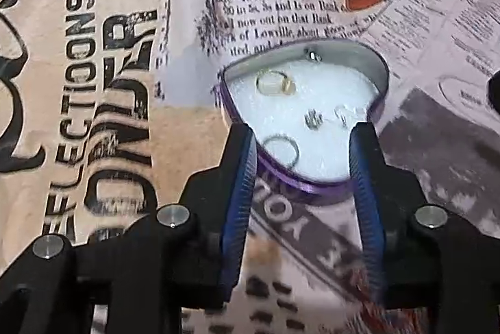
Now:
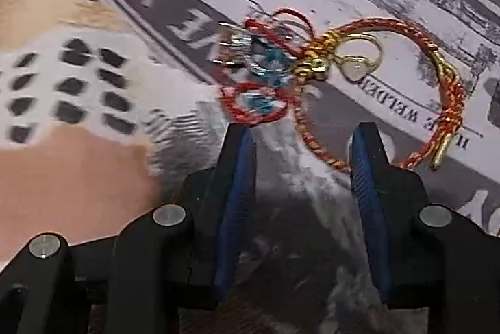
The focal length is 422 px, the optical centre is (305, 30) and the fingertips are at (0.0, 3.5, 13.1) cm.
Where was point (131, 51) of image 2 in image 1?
[293, 280]
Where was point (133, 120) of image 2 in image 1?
out of view
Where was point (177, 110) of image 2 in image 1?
[335, 325]
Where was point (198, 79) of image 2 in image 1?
[346, 299]
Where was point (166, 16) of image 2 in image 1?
[313, 248]
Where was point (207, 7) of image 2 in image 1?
[341, 238]
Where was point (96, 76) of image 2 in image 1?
[277, 307]
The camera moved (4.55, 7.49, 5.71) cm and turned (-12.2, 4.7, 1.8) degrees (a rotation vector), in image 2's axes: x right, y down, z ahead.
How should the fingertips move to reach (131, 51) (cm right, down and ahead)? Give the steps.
In image 1: (293, 280)
Lens distortion: too large to triangulate
Depth by eye ≈ 14.5 cm
Right of the camera ≈ -6.4 cm
Down from the camera ≈ 0.7 cm
Offset = (right, down, depth) − fingertips = (-6.4, 0.7, 14.5) − (0.0, 3.5, 13.1) = (-6.4, -2.8, 1.4) cm
Is that point where the fingertips would close? no
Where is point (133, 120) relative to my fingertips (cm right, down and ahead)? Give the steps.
In image 1: out of view, so can't triangulate
Depth by eye ≈ 12.3 cm
Right of the camera ≈ -5.4 cm
Down from the camera ≈ 2.8 cm
Offset = (right, down, depth) − fingertips = (-5.4, 2.8, 12.3) − (0.0, 3.5, 13.1) = (-5.4, -0.7, -0.8) cm
Is that point where the fingertips would close? no
